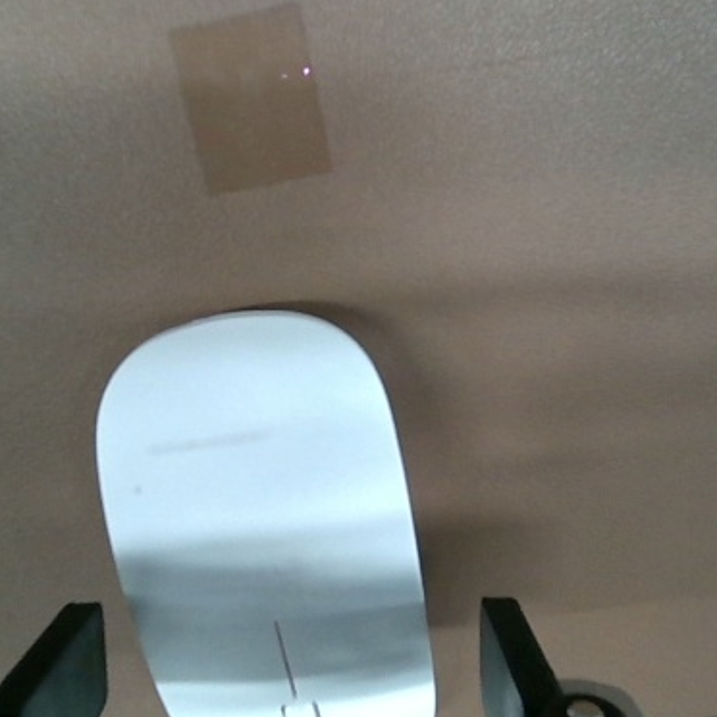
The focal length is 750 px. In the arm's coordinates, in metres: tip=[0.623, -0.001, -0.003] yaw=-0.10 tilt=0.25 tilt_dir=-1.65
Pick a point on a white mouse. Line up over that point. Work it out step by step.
White mouse: at (268, 529)
Going straight down, the gripper lands at: (294, 624)
Offset right in the image ≈ -0.003 m
Offset up in the image ≈ 0.033 m
Image right, in the arm's axes = (cos(yaw), sin(yaw)) = (cos(-0.10), sin(-0.10)) = (0.995, -0.100)
Image up, in the arm's axes = (-sin(yaw), cos(yaw)) = (0.100, 0.995)
Move = offset right · image right + offset up · image up = -0.003 · (0.995, -0.100) + 0.033 · (0.100, 0.995) = (0.000, 0.033) m
Goal = tip + move = (0.623, -0.001) + (0.000, 0.033) = (0.623, 0.032) m
Length of the move = √(0.000² + 0.033²) = 0.033 m
Lined up before the move (within 0.02 m)? 0.033 ≥ 0.02, so no
